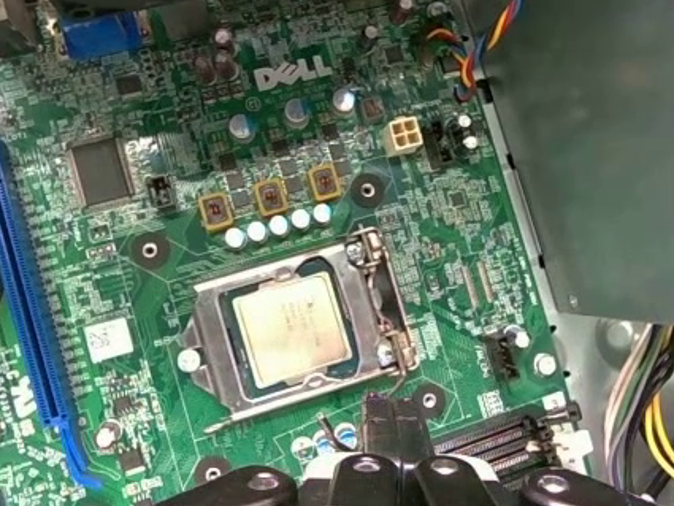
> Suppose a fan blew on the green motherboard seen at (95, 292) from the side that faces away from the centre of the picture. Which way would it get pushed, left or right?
right
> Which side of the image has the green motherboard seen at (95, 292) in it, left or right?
left
